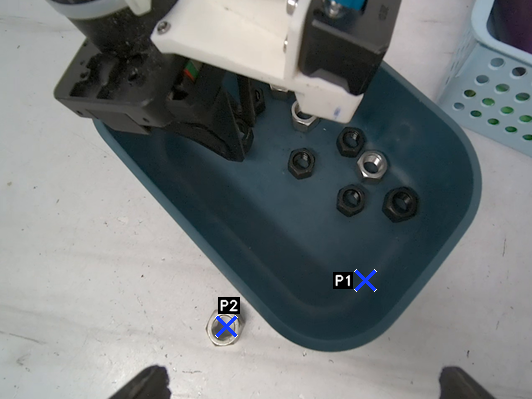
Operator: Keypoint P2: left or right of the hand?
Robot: Left.
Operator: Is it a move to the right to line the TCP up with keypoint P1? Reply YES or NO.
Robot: YES.
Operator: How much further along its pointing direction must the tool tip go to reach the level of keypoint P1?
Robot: 117 millimetres.
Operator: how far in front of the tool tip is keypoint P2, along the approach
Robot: 94 millimetres.
